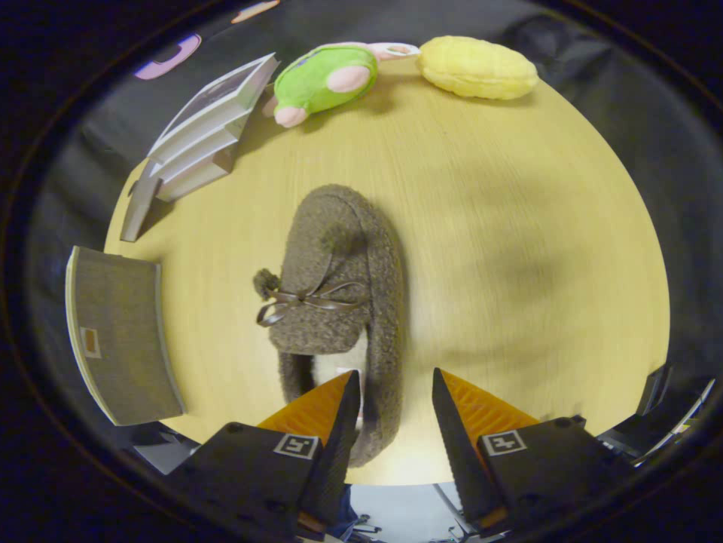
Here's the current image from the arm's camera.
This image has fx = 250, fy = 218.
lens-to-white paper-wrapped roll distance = white paper-wrapped roll not found
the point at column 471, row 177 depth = 0.216 metres
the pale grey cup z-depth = not in frame
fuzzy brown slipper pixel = column 341, row 302
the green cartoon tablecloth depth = not in this picture
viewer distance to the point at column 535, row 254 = 0.185 metres
